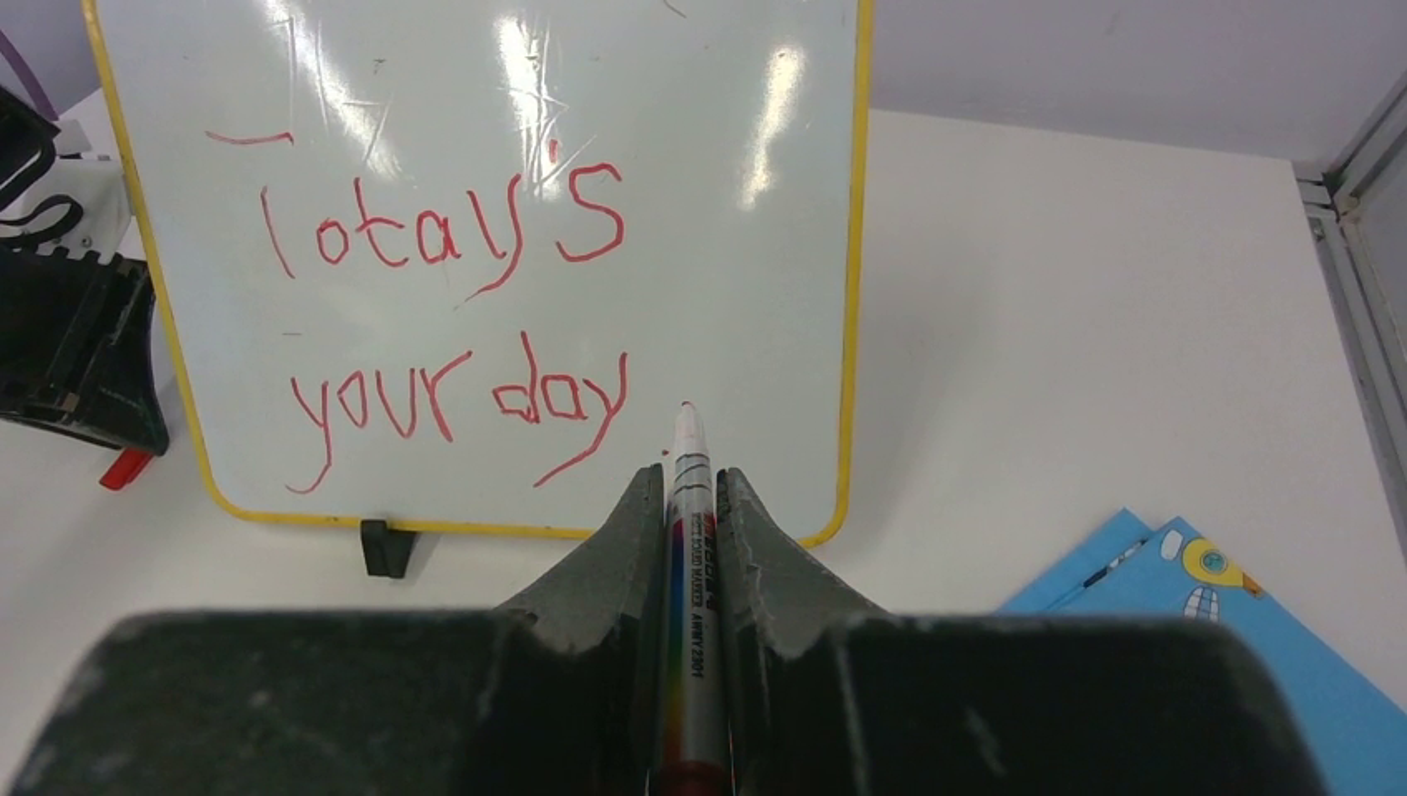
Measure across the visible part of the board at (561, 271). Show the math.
Actual size: about 34.6 cm
Opposite edges: (155, 271), (858, 271)
Size in the image = 858 - 155 = 703 px
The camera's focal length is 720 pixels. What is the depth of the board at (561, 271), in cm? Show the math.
Distance from the camera = focal length * actual size / size in the image = 720 * 34.6 / 703 = 35.4 cm
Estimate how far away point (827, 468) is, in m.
0.351
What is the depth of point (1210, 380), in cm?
44.2
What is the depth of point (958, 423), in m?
0.433
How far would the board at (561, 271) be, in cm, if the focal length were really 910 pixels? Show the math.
Distance from the camera = focal length * actual size / size in the image = 910 * 34.6 / 703 = 44.8 cm
